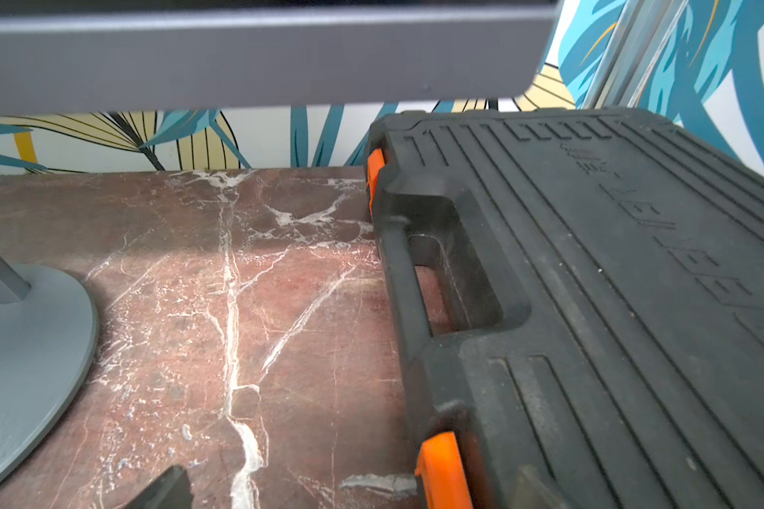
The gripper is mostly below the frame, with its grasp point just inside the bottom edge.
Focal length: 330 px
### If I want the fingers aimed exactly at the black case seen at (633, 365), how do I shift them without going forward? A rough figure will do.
11 centimeters to the right; 0 centimeters up

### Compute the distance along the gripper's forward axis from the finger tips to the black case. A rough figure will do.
5 centimeters

